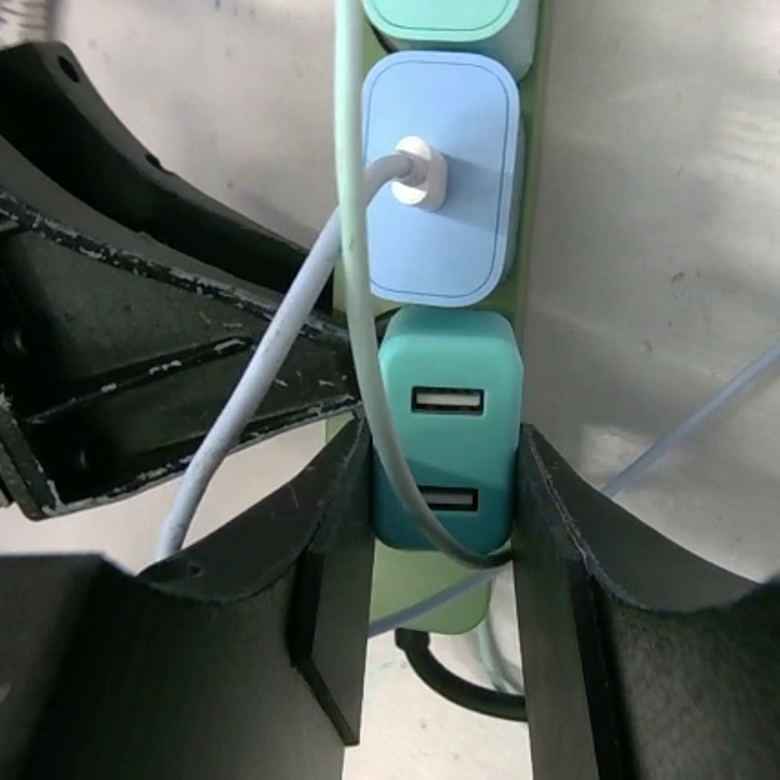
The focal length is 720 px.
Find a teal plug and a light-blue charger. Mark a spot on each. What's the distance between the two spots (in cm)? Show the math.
Teal plug: at (450, 362), depth ≈ 12.6 cm
Light-blue charger: at (442, 257), depth ≈ 12.9 cm
Difference in the image plane ≈ 1.9 cm
Depth difference = 12.9 - 12.6 = 0.3 cm
Straight-line distance = √(difference in the image plane² + depth difference²) = √(1.9² + 0.3²) = 1.9 cm
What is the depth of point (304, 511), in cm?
9.6
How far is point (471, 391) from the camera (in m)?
0.128
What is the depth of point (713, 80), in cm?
16.5
